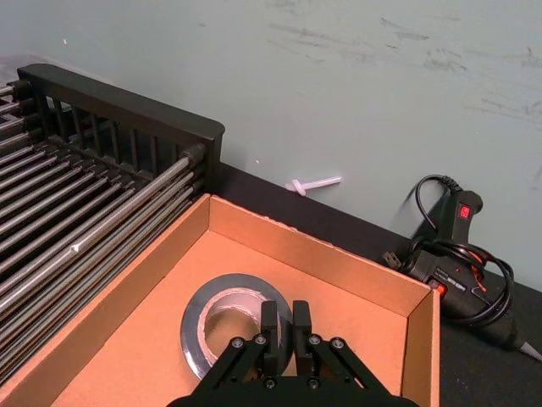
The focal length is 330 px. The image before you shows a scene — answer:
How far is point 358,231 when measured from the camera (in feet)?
1.132

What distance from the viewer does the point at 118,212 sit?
200 mm

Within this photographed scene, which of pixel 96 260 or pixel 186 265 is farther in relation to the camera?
pixel 186 265

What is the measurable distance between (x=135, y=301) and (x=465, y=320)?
245 mm

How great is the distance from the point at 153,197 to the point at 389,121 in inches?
8.55

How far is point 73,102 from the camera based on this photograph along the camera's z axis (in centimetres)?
30.7

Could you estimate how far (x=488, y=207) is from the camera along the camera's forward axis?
1.014ft

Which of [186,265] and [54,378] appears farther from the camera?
[186,265]

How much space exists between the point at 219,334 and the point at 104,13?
377 mm

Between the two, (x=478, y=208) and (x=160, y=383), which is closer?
(x=160, y=383)

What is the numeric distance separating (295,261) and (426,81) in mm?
187

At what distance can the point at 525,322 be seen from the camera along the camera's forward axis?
0.286 meters

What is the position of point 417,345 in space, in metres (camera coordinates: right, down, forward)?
(0.099, 0.094, 0.228)

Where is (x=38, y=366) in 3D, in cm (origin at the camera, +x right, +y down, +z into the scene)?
(-11.5, 7.8, 16.3)

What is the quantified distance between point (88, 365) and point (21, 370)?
47 millimetres

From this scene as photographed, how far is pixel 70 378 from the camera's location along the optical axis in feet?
0.625

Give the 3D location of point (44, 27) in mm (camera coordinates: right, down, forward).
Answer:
(-297, -235, 430)

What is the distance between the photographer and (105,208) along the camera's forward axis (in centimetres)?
29.0

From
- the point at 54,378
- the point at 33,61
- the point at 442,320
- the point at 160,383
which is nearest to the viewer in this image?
the point at 54,378

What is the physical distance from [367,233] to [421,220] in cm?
5.8

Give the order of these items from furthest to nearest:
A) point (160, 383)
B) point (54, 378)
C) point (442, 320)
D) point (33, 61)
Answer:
point (33, 61)
point (442, 320)
point (160, 383)
point (54, 378)

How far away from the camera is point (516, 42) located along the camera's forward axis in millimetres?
239

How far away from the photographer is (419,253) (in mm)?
269
